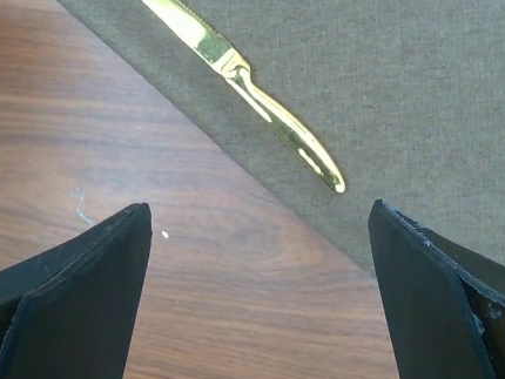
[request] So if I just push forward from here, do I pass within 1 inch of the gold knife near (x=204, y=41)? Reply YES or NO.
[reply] NO
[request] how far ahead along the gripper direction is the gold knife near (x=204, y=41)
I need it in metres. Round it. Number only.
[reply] 0.18
